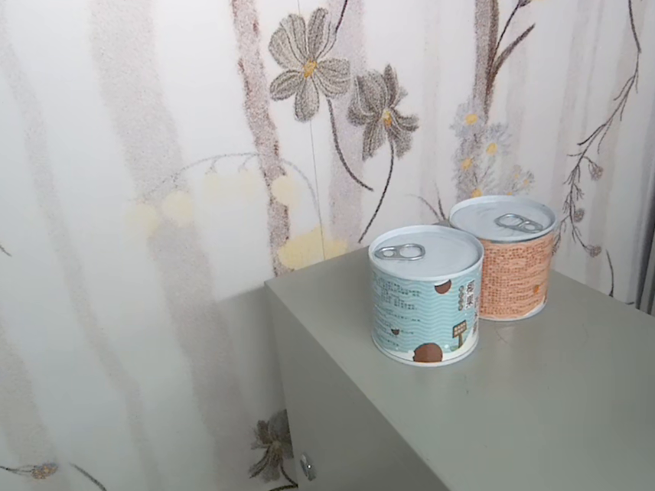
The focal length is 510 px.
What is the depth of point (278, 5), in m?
0.50
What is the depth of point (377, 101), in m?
0.58
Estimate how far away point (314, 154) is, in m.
0.57
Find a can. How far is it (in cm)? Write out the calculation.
Location: (423, 260)
Edges: (425, 225), (425, 365)
Size in the image = 365 - 225 = 140 px
Physical size ~ 9.2 cm
Depth = focal length * physical size / size in the image = 510 * 9.2 / 140 = 33.5 cm
